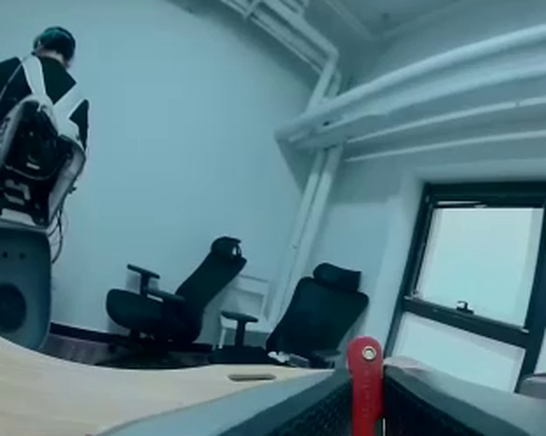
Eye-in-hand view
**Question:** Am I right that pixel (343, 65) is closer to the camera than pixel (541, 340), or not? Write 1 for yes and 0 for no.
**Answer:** 0

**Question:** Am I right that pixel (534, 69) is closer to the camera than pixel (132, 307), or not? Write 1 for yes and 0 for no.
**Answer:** 1

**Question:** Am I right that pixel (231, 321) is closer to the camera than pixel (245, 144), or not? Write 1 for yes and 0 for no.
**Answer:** 1

